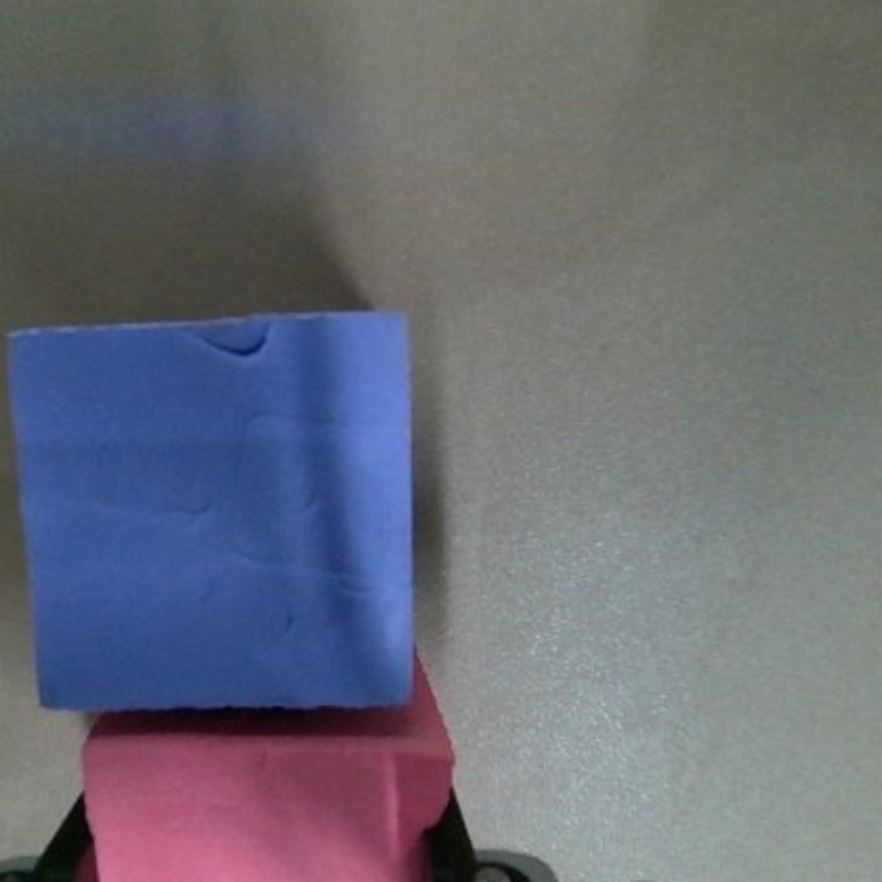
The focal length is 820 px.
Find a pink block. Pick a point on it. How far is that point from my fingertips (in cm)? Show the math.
Where the fingertips would meet: at (270, 803), depth ≈ 16.4 cm
Pink block: at (261, 859), depth ≈ 12.8 cm
Ahead = object depth - fingertip depth = 12.8 - 16.4 = -3.6 cm
Right of the fingertips ≈ 0.1 cm
Down from the fingertips ≈ -0.4 cm
Distance = √(ahead² + right² + down²) = √((-3.6)² + 0.1² + (-0.4)²) = 3.6 cm
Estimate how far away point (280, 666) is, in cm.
12.4
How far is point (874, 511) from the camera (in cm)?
17.5
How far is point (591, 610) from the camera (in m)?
0.181
